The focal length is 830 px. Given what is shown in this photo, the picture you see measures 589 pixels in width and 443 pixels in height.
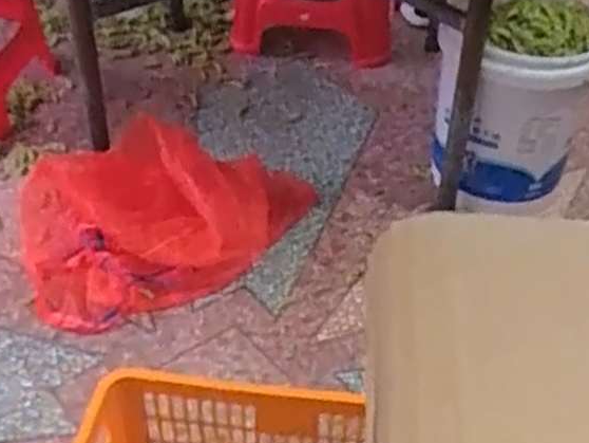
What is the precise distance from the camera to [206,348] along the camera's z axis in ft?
4.544

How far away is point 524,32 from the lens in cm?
143.4

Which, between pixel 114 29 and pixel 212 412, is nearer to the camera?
pixel 212 412

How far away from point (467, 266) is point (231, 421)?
70.5 cm

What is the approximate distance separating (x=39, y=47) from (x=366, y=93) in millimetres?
829

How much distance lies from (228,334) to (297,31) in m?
0.946

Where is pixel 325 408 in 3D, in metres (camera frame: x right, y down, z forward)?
(0.039, 0.226, 1.025)

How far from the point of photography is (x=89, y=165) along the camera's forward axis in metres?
1.692

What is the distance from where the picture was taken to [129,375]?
1052 millimetres

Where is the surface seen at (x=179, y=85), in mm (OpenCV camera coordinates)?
(-293, -350, 2122)

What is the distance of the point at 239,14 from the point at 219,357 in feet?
3.312

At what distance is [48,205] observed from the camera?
162.8cm

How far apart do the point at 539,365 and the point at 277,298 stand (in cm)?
110.2

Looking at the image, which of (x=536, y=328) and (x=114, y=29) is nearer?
(x=536, y=328)

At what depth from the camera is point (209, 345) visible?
139.6cm

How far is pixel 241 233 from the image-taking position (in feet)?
4.965

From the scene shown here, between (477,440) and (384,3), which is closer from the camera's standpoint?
(477,440)

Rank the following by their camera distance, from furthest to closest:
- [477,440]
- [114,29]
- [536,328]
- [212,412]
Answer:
[114,29] → [212,412] → [536,328] → [477,440]

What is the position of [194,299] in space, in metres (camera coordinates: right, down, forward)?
(-0.172, 0.135, 1.472)

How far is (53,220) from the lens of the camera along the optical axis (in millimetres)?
1570

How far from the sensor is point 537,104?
1408 mm

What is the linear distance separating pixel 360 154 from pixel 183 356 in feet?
2.054

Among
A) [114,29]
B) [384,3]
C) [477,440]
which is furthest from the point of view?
[114,29]
